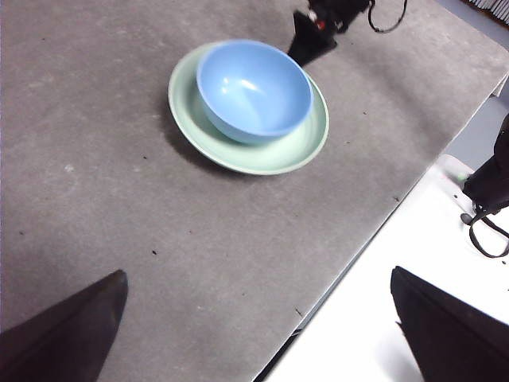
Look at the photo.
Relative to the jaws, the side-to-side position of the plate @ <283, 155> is 1.1 inches to the right.
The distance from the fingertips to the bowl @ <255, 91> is 16.6 inches.
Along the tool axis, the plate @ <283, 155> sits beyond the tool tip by 13.9 inches.
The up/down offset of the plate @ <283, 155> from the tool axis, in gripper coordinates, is 2.0 inches down.
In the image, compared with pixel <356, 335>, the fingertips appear higher.
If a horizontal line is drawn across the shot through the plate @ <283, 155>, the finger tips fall below it.
